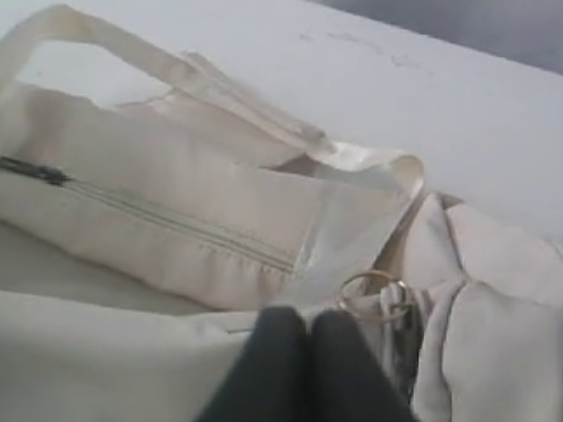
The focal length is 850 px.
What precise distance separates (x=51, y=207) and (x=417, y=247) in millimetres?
195

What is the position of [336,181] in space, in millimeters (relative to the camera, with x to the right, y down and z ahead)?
(32, -17, 502)

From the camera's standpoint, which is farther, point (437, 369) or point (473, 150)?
point (473, 150)

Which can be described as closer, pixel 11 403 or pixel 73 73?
pixel 11 403

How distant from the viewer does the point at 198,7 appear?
0.63m

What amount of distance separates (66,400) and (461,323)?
167mm

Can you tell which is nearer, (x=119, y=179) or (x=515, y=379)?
(x=515, y=379)

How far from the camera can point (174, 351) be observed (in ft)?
1.12

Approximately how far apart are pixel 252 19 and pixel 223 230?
0.743 feet

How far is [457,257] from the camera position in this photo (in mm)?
359

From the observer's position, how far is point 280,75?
1.914 feet

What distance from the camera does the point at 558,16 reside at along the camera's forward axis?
0.59 metres

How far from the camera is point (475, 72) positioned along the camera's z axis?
594 mm

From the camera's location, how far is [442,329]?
31.2 centimetres

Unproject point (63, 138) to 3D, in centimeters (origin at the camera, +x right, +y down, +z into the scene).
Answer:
(-11.8, -4.0, 46.7)

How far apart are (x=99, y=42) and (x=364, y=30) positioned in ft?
0.63

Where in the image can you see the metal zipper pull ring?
(372,285)

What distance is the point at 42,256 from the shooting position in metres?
0.45
